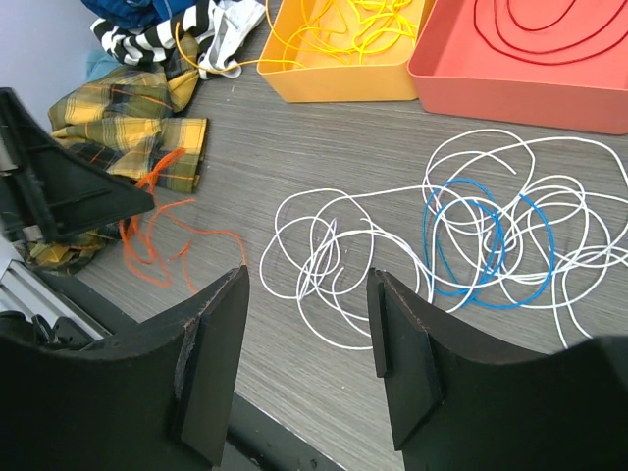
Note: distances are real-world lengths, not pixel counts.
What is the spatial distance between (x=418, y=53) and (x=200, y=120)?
303 millimetres

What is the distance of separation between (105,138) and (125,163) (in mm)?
57

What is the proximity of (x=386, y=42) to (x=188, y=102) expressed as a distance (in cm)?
29.9

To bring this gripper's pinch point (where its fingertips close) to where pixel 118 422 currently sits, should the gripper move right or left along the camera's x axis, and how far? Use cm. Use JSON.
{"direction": "left", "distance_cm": 2.7}

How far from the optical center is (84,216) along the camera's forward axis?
27.8 centimetres

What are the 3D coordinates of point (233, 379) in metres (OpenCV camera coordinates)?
(-0.027, 0.047, 0.125)

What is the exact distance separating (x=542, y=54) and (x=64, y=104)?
591 millimetres

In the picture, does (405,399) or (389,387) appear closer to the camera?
(405,399)

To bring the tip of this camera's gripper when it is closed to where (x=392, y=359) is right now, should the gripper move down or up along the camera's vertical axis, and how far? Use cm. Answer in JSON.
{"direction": "down", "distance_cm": 1.9}

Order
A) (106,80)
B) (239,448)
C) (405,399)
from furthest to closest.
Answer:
(106,80) > (239,448) > (405,399)

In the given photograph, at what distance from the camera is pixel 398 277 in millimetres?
343

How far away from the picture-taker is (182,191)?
19.42 inches

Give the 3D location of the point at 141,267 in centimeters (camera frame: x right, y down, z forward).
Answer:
(-22.7, 4.2, 50.1)

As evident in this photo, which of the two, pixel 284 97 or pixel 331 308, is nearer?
pixel 331 308

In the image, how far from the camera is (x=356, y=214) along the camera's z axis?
1.255 ft

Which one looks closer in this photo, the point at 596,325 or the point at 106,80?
the point at 596,325

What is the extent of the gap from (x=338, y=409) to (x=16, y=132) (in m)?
0.311

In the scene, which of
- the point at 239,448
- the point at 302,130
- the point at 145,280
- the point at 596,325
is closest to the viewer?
the point at 596,325

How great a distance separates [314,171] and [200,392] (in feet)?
1.147

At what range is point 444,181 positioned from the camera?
353mm

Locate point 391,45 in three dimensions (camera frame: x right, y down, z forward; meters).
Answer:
(0.084, -0.211, 0.426)

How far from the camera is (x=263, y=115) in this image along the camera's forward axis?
487 millimetres

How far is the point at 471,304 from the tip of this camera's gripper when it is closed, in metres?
0.209

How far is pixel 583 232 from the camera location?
290 millimetres

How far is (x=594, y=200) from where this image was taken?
0.963 feet

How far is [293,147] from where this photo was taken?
1.468 ft

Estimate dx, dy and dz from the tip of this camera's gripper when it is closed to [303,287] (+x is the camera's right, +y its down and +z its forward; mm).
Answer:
(-9, 34, 234)
